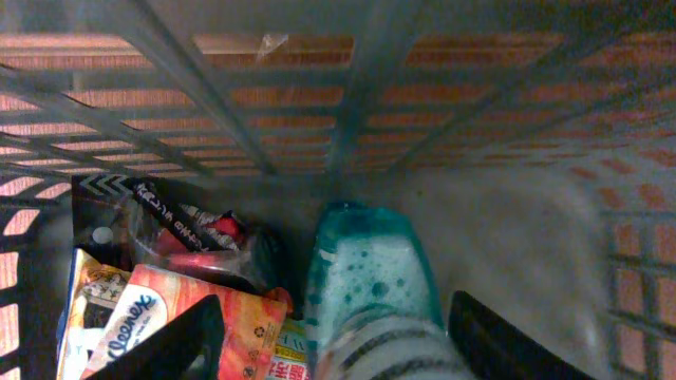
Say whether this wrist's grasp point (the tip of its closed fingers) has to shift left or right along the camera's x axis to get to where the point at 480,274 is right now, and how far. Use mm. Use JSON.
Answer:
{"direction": "right", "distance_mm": 99}

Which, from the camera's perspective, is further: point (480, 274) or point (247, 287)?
point (480, 274)

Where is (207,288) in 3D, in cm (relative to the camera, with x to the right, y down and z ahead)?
(-6.8, 5.1, 17.7)

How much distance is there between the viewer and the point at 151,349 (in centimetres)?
6.4

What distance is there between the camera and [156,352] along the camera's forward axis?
64mm

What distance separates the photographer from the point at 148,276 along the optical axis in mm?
177

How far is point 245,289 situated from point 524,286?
0.621 ft

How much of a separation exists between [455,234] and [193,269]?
0.168 meters

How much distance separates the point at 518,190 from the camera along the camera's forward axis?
0.793 ft

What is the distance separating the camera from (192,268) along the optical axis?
7.36 inches

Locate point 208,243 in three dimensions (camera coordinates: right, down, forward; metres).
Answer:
(-0.081, 0.033, 0.212)

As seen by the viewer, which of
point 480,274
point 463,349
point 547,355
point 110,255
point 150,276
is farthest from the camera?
point 480,274

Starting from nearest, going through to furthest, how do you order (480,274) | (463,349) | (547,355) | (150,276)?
(547,355) < (463,349) < (150,276) < (480,274)

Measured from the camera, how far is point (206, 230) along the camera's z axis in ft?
0.706

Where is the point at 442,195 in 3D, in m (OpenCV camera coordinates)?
(0.071, 0.003, 0.237)

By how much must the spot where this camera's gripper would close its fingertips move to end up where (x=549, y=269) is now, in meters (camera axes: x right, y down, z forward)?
(0.150, 0.022, 0.145)

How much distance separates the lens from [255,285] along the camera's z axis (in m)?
0.188

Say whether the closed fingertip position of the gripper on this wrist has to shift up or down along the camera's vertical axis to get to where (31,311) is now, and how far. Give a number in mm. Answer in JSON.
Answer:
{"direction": "down", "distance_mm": 36}

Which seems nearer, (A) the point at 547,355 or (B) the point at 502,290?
(A) the point at 547,355

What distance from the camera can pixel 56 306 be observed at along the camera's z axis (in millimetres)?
199

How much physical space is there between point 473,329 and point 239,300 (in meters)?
0.130

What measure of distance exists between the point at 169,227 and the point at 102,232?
0.038 meters

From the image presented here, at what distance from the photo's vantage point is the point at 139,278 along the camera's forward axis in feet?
0.578

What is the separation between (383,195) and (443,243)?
5.3cm

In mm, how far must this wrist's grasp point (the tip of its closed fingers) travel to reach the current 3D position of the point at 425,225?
153

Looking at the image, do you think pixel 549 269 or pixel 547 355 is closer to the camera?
pixel 547 355

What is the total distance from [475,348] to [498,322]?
0.033 feet
